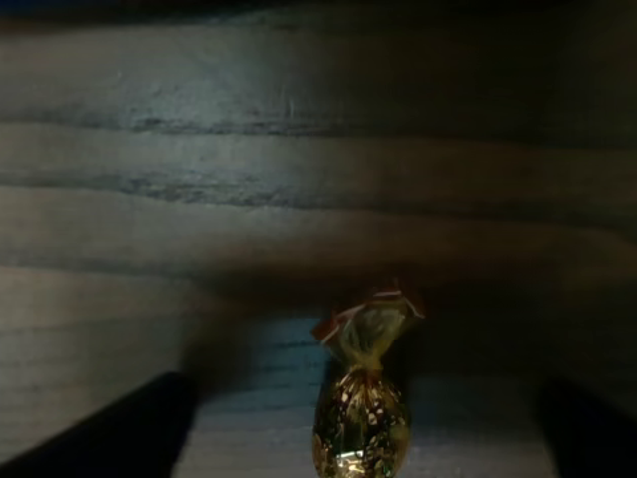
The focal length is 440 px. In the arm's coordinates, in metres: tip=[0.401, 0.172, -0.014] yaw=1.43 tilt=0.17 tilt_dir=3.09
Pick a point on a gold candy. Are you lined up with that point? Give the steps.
Gold candy: at (362, 404)
Where the gripper would land: (371, 376)
Offset right in the image ≈ -0.001 m
Offset up in the image ≈ 0.002 m
Image right, in the arm's axes = (cos(yaw), sin(yaw)) = (cos(1.43), sin(1.43)) = (0.140, 0.990)
Image up, in the arm's axes = (-sin(yaw), cos(yaw)) = (-0.990, 0.140)
Move = offset right × image right + offset up × image up = -0.001 × (0.140, 0.990) + 0.002 × (-0.990, 0.140) = (-0.002, -0.001) m
Target = tip + move = (0.401, 0.172) + (-0.002, -0.001) = (0.399, 0.171) m
Length of the move = √((-0.002)² + (-0.001)²) = 0.002 m
Lined up (within 0.02 m)? 0.002 < 0.02, so yes
